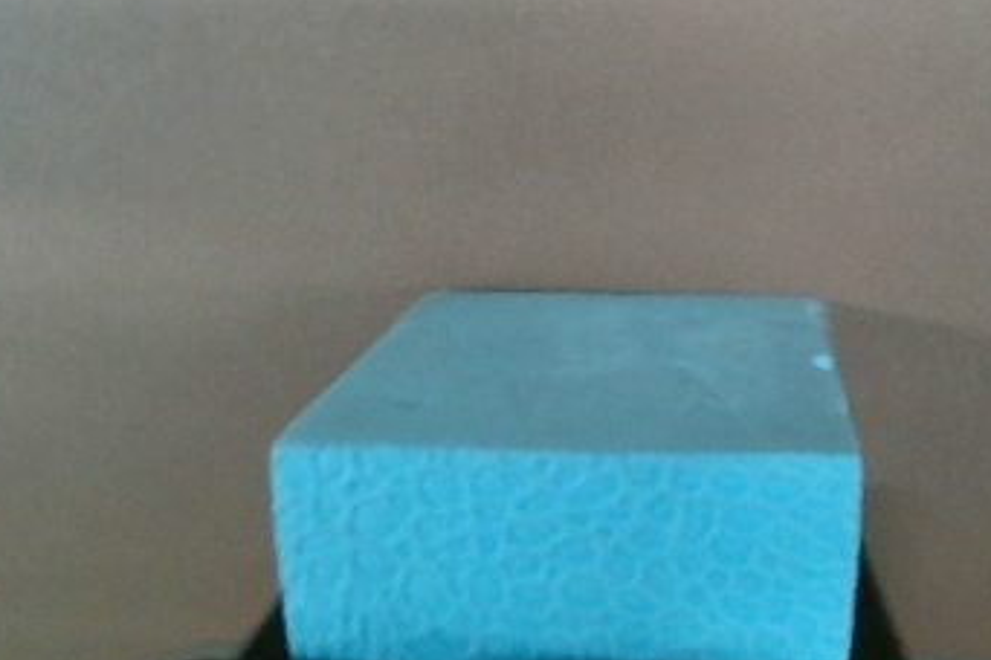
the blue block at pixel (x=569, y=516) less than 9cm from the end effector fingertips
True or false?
True.
